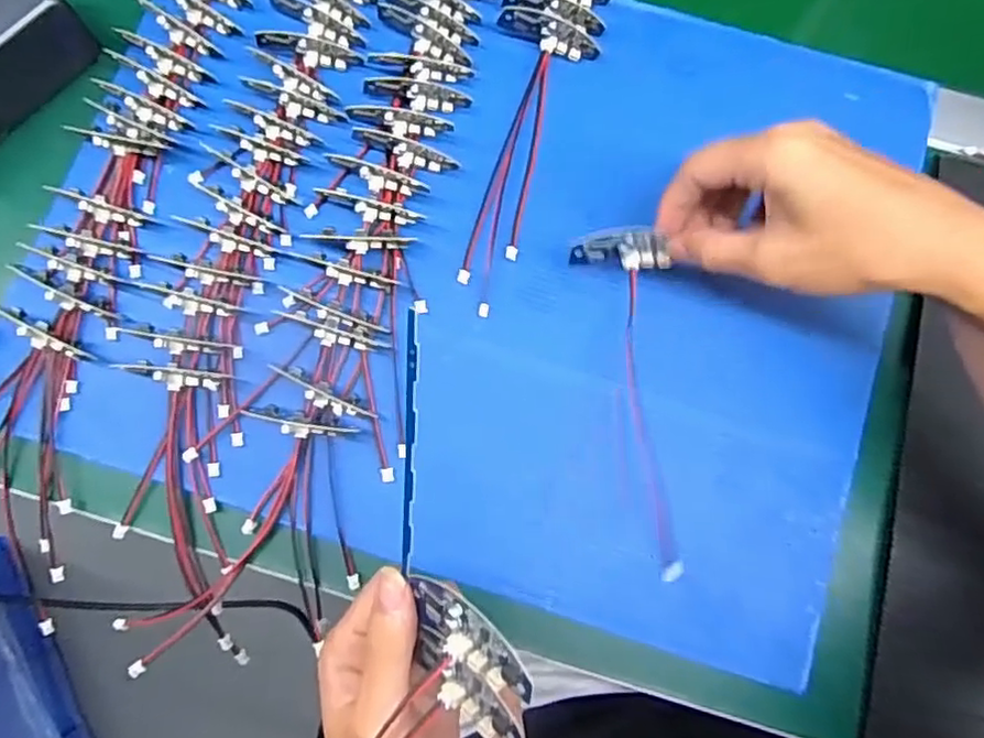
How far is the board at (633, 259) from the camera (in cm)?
36.1
